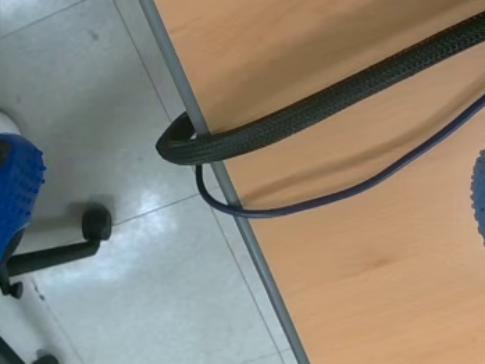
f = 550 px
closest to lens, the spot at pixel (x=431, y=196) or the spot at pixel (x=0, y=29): the spot at pixel (x=431, y=196)
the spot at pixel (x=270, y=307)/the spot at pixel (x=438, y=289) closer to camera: the spot at pixel (x=438, y=289)
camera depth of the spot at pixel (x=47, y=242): 124.7 centimetres
